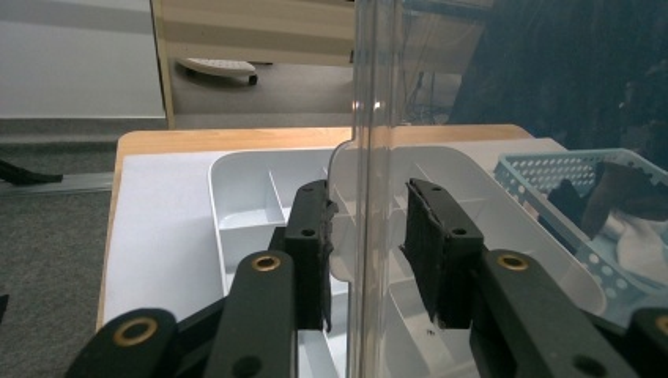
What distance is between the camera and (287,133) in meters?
0.547

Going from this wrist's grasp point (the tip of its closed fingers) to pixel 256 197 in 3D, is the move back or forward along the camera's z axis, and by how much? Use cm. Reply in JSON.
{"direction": "forward", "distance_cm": 25.2}

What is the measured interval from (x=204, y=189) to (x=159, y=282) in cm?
12.5

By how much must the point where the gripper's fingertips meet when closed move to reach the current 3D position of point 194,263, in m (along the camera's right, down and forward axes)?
(-0.140, 0.064, 0.204)

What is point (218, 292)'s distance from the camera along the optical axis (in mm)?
301

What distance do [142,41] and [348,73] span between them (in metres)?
1.443

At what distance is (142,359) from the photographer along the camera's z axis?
0.160ft

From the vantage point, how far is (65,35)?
3.583ft

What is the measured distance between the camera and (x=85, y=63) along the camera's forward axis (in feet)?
3.818

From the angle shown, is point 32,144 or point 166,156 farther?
point 32,144

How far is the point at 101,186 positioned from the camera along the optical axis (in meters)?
1.152

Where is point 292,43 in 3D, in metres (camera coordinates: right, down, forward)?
(-0.172, -0.611, 1.433)

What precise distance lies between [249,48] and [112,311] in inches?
51.53

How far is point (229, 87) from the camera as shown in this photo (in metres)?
1.845

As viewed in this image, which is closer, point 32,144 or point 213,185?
point 213,185

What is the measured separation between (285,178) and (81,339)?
796 millimetres

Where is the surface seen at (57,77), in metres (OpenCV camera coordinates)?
(-0.944, -0.378, 1.158)

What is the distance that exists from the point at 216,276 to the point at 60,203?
107.8 centimetres

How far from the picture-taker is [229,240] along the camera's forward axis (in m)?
0.290

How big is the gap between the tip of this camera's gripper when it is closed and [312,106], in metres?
1.840

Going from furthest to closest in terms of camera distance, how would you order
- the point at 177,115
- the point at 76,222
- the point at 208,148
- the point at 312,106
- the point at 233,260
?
the point at 312,106, the point at 177,115, the point at 76,222, the point at 208,148, the point at 233,260

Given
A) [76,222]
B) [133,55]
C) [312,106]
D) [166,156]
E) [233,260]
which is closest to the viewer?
[233,260]

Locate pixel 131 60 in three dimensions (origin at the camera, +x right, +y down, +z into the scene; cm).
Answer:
(-72.4, -45.9, 121.6)

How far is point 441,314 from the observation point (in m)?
0.078

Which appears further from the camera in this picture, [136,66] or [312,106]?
[312,106]

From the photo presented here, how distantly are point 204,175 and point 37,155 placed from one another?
47.37 inches

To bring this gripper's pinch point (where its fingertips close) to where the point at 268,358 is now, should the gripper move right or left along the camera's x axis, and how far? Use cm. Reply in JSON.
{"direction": "left", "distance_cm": 2.0}
